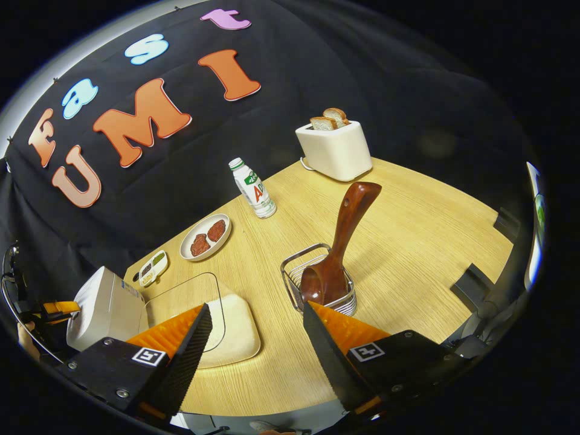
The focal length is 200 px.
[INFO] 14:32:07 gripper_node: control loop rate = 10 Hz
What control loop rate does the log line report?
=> The log line reports a control loop rate of 10 Hz.
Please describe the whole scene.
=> A two-jawed gripper with orange inner faces reaches over a wooden table holding a white toaster with bread in it, a bottle, a plate of brown patties, a small divided dish and a large brown spoon resting in a wire holder. Behind the table hangs a dark cloth with colourful letters spelling "Fast UMI".
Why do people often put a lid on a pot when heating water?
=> A lid keeps the heat and steam in, so the water boils faster.
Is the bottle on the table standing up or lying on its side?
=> Standing upright
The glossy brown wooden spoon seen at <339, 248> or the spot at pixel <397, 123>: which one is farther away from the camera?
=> the spot at pixel <397, 123>
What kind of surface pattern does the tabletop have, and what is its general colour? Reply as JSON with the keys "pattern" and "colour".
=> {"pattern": "wood grain", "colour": "light yellowish brown"}
